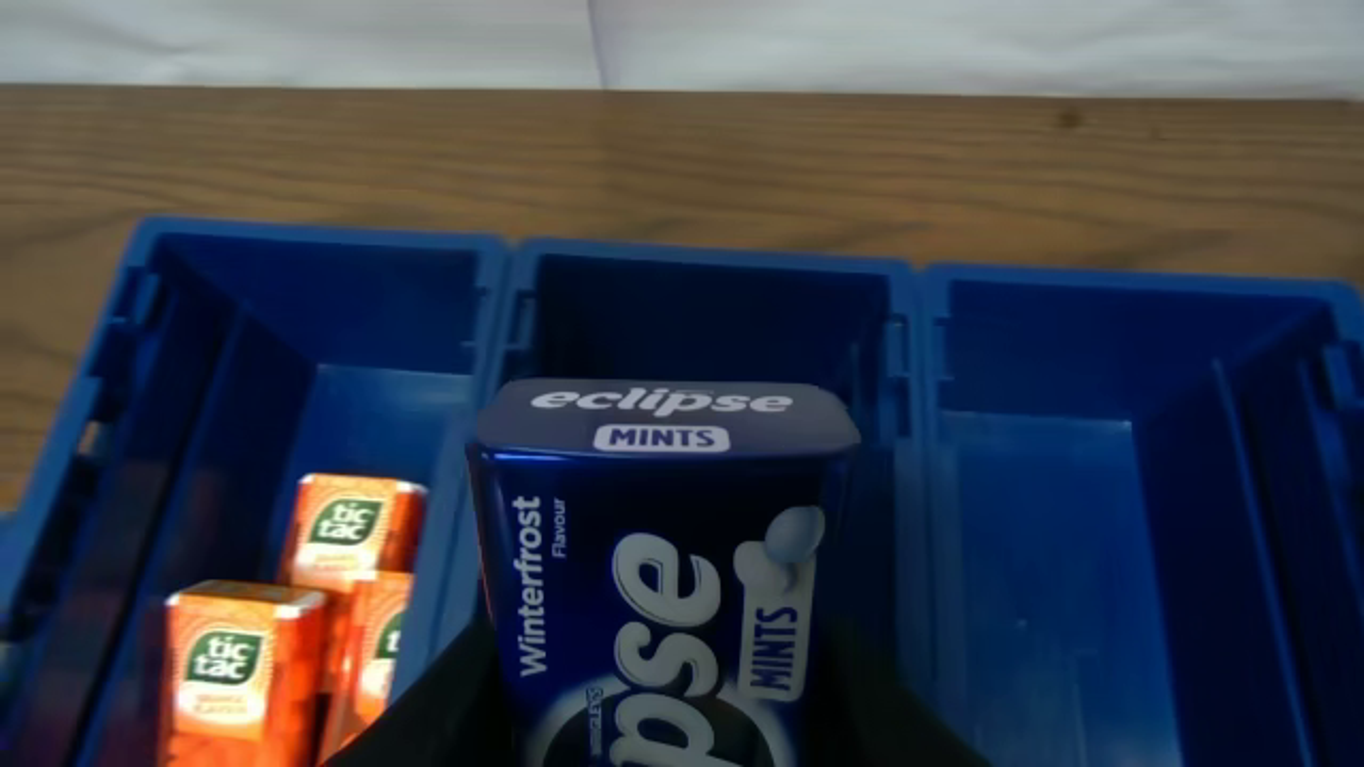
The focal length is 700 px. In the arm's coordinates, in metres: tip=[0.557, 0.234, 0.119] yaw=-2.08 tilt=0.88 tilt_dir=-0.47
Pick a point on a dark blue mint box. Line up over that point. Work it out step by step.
Dark blue mint box: pixel (663, 557)
Spot straight below the gripper: (680, 604)
Offset right in the picture ~ 0.000 m
Offset up in the picture ~ 0.001 m
Picture right, in the arm's axes = (cos(yaw), sin(yaw)) = (cos(-2.08), sin(-2.08)) = (-0.487, -0.873)
Picture up, in the arm's axes = (-sin(yaw), cos(yaw)) = (0.873, -0.487)
Move = offset right * picture right + offset up * picture up = 0.000 * (-0.487, -0.873) + 0.001 * (0.873, -0.487) = (0.001, 0.000) m
New position = tip + move = (0.557, 0.234) + (0.001, 0.000) = (0.558, 0.234) m
Length of the move = sqrt(0.001**2 + 0.000**2) = 0.001 m
Lined up already (within 0.02 m)? 0.001 < 0.02, so yes
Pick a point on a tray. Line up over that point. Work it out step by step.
Tray: pixel (1109, 429)
Spot straight below the gripper: (680, 604)
Offset right in the picture ~ 0.134 m
Offset up in the picture ~ 0.067 m
Picture right, in the arm's axes = (cos(yaw), sin(yaw)) = (cos(-2.08), sin(-2.08)) = (-0.487, -0.873)
Picture up, in the arm's axes = (-sin(yaw), cos(yaw)) = (0.873, -0.487)
Move = offset right * picture right + offset up * picture up = 0.134 * (-0.487, -0.873) + 0.067 * (0.873, -0.487) = (-0.007, -0.150) m
New position = tip + move = (0.557, 0.234) + (-0.007, -0.150) = (0.550, 0.084) m
Length of the move = sqrt((-0.007)**2 + (-0.150)**2) = 0.150 m
Lined up already (within 0.02 m)? 0.150 >= 0.02, so no
